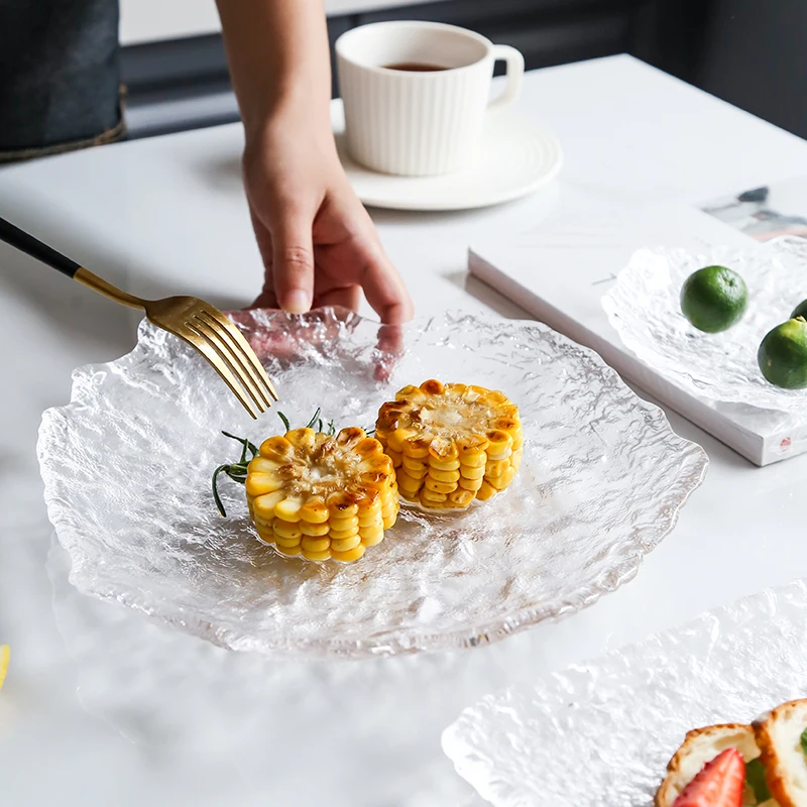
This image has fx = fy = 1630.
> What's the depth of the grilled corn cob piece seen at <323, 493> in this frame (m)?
0.652 m
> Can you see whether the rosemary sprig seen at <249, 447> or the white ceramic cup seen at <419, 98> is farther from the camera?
the white ceramic cup
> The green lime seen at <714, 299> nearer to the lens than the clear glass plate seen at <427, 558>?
no
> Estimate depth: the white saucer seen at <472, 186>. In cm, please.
95.0 cm
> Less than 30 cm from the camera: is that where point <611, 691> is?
no
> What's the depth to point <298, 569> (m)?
0.650 m
